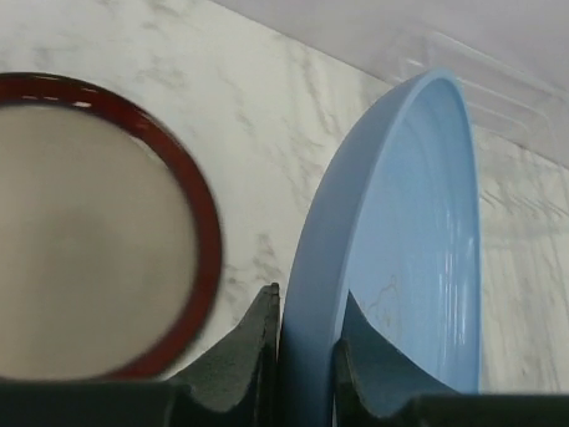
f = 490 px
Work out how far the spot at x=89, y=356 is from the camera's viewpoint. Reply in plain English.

Close to 304 millimetres.

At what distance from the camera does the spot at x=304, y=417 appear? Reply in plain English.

102 millimetres from the camera.

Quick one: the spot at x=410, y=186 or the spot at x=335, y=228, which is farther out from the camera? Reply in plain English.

The farther one is the spot at x=410, y=186.

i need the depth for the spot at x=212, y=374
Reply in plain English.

Its depth is about 82 millimetres.

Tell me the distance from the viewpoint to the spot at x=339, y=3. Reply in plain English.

Somewhere near 476 millimetres.

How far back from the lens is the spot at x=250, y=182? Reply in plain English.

That's 442 millimetres.

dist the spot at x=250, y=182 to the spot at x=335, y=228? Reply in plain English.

About 331 millimetres, straight-line.

